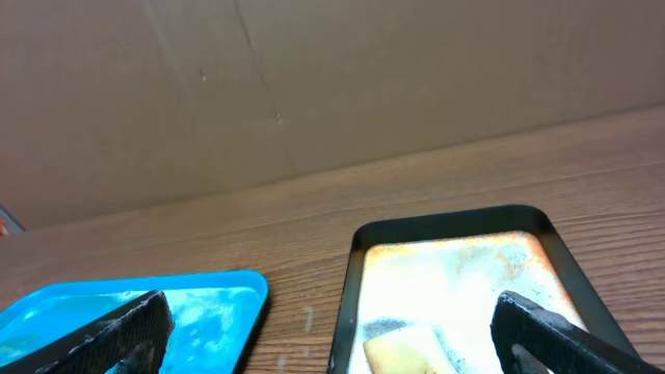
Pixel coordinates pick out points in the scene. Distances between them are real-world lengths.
**Question:** Measure the straight-line distance from point 266,286 to point 184,180. Tell me briefly.
**Answer:** Just about 42.4 centimeters.

**Question:** What's the camera depth reading for point 184,180? Tell me briefly.
**Answer:** 70.4 centimeters.

**Question:** Farther one, point 264,212 or point 266,286? Tell me briefly.
**Answer:** Point 264,212 lies farther out.

